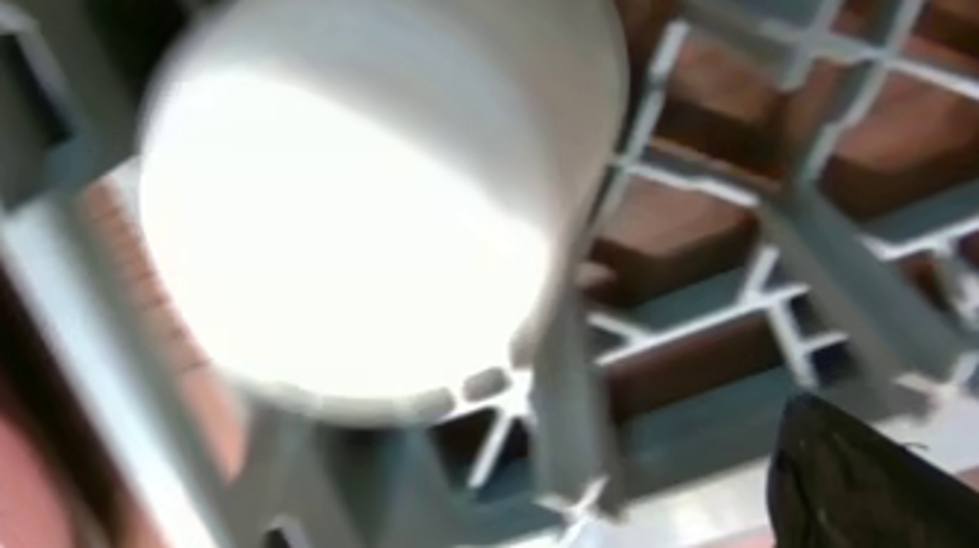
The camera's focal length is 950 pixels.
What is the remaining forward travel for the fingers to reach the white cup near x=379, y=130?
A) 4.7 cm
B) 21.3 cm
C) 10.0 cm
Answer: A)
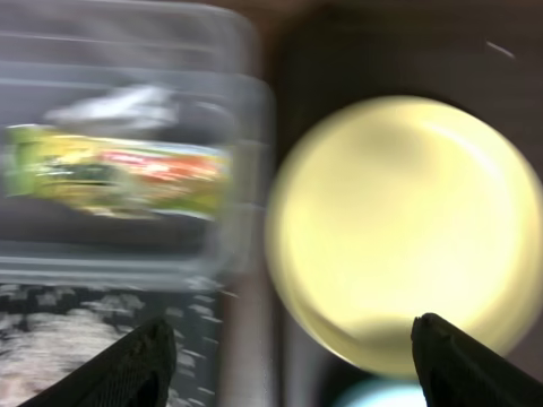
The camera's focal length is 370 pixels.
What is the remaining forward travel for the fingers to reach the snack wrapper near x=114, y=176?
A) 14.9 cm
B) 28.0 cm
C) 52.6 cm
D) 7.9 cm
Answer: A)
